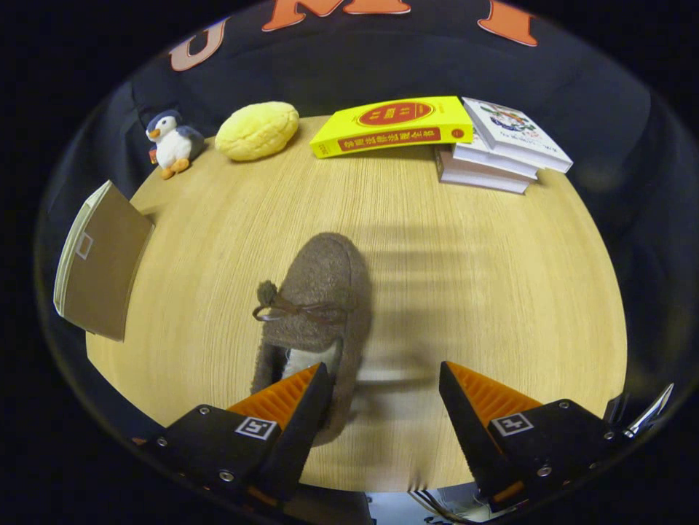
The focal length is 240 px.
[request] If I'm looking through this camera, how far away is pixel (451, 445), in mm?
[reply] Roughly 149 mm.
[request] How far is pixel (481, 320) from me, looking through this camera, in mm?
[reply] Roughly 215 mm.
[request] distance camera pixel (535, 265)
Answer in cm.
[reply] Roughly 23.7 cm.
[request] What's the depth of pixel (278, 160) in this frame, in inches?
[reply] Roughly 16.0 in.
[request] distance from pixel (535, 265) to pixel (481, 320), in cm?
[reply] Roughly 12.1 cm.
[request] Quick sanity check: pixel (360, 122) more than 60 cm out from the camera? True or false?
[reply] False.
